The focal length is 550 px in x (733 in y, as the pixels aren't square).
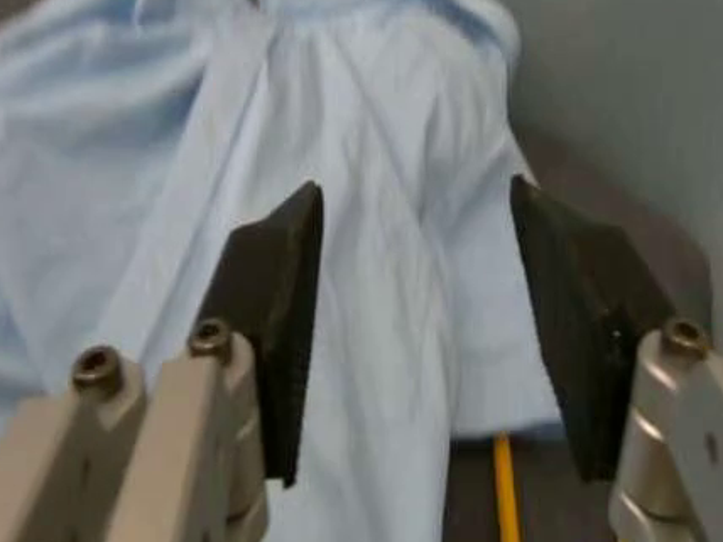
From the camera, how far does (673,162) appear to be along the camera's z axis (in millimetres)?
539

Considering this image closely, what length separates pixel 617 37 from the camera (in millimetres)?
506

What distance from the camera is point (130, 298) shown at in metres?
0.310

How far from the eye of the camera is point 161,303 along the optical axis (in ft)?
1.008

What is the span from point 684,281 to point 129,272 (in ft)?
1.453

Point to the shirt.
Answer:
(345, 146)

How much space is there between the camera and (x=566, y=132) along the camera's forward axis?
0.572 m

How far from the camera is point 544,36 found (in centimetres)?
53.3

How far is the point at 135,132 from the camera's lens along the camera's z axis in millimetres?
355

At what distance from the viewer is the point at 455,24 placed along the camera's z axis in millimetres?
476

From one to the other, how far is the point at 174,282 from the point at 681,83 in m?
0.470

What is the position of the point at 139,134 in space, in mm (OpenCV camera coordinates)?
(-144, -67, 356)

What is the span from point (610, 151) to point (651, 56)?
0.277 ft

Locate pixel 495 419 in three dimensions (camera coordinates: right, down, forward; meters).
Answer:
(0.080, 0.066, 0.330)
